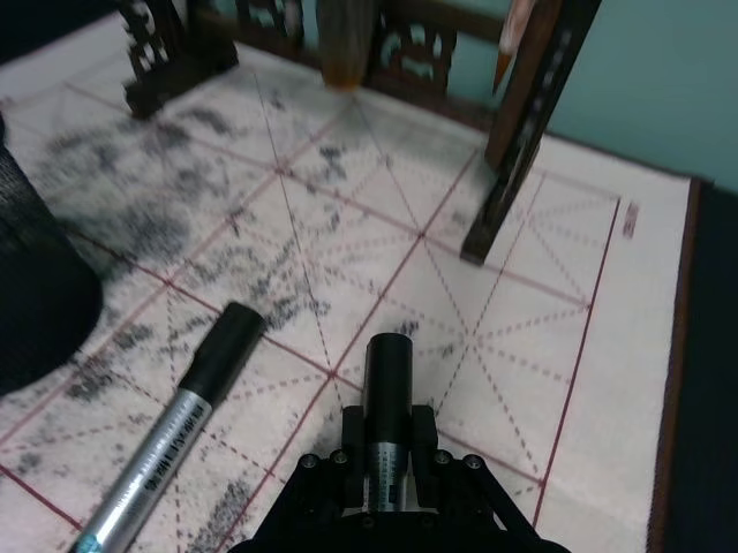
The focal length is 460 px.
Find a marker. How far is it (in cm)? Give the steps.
Pixel: (221, 356)
Edges: (153, 426), (189, 449)
Apparent size = sqrt((189 - 153)^2 + (449 - 426)^2) = 43 px
Actual size ≈ 1.7 cm
Distance from the camera = focal length * actual size / apparent size = 460 * 1.7 / 43 = 18.2 cm
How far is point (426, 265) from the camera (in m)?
0.253
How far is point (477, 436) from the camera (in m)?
0.196
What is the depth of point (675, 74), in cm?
29.2
